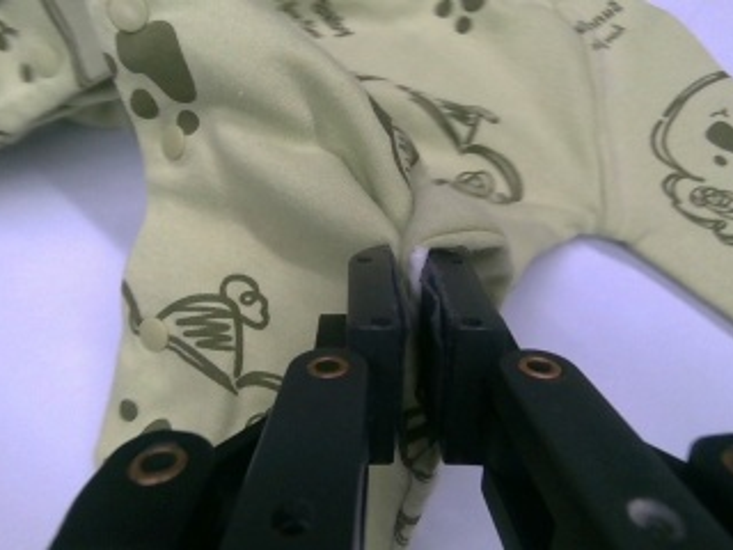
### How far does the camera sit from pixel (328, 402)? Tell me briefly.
It's 6.3cm away.

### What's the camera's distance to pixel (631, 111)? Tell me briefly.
I'd say 20.5cm.

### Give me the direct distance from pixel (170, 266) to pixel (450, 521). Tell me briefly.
Straight line: 10.6cm.

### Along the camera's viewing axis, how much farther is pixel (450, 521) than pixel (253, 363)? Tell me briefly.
4.1cm more distance.

